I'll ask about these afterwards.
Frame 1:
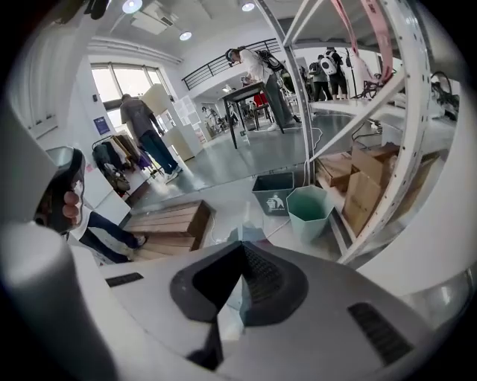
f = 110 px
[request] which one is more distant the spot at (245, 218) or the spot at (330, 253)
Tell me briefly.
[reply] The spot at (245, 218).
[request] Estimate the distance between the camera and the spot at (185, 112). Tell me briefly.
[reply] Depth: 3.52 m.
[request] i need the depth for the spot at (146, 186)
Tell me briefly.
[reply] Maybe 2.27 m.
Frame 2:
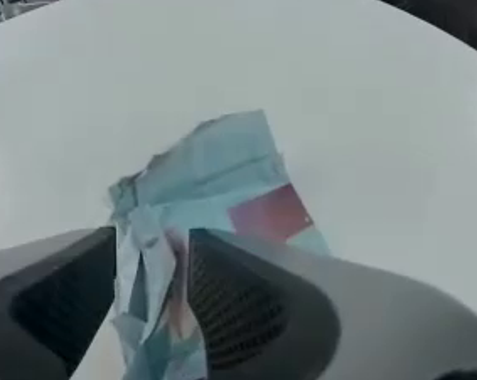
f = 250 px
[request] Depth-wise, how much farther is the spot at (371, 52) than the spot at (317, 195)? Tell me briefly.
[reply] The spot at (371, 52) is 0.09 m farther back.
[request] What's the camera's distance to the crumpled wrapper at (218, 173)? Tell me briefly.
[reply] About 0.15 m from the camera.
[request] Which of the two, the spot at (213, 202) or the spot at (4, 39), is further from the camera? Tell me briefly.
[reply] The spot at (4, 39), I'd say.
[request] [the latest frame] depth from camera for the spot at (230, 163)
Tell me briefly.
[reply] 0.15 m, roughly.
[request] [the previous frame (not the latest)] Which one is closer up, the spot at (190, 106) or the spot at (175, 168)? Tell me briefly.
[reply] The spot at (175, 168) is closer to the camera.
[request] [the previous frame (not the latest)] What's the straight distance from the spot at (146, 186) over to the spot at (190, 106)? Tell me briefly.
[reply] Just about 3.15 m.
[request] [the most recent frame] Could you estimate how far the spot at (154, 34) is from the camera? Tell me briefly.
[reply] Roughly 0.25 m from the viewpoint.
